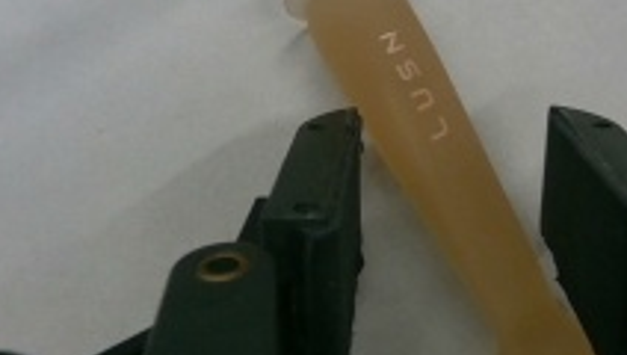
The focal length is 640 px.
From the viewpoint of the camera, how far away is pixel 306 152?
85mm

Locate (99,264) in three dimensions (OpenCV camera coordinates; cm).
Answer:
(-3.4, 1.4, 11.2)

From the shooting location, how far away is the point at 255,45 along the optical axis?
0.121 metres

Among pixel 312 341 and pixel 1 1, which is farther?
pixel 1 1

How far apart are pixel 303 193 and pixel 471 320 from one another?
4.7cm

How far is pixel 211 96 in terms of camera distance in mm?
119

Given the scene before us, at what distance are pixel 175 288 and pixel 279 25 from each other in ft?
0.225

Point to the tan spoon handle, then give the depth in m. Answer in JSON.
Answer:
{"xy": [436, 161], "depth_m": 0.102}

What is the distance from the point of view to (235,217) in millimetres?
113

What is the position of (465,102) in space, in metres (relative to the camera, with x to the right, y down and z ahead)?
(0.029, -0.014, 0.117)

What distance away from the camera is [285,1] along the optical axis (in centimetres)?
12.1

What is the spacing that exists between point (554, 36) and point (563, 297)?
0.054m

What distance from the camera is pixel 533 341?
91 millimetres

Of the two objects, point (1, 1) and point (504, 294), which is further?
point (1, 1)

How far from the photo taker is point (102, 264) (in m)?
0.112

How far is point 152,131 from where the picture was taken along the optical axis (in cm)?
11.7

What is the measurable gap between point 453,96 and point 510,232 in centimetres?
2.4

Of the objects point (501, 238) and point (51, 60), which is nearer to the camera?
point (501, 238)
